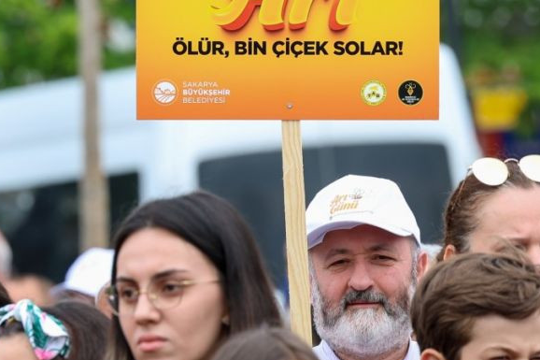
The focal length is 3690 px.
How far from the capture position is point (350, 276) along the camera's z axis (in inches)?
416

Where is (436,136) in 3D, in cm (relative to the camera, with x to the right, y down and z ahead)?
(113, -29, 2500)

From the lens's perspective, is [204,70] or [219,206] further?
[204,70]

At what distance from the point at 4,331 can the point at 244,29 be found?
70.4 inches

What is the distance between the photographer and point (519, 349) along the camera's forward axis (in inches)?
338

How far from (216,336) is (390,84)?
262cm

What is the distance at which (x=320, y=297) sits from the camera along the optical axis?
34.9ft

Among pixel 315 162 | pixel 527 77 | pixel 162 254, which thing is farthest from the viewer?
pixel 527 77

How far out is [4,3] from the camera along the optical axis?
117ft

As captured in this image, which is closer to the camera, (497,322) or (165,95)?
(497,322)

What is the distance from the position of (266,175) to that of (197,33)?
14026 mm

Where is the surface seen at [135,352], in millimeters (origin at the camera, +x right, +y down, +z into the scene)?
(-298, 382, 8206)

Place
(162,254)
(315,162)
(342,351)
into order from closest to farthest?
(162,254) < (342,351) < (315,162)

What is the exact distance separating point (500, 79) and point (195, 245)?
1237 inches

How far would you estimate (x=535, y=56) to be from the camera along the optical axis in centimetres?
3891

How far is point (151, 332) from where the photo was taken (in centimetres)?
816

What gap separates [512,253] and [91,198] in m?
15.0

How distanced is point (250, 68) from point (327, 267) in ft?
2.04

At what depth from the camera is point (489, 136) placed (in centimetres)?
5109

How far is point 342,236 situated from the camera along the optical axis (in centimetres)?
1062

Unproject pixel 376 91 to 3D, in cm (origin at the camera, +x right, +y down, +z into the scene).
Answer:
(31, -26, 1080)

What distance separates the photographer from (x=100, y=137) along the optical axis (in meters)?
25.2

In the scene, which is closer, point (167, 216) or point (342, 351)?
point (167, 216)
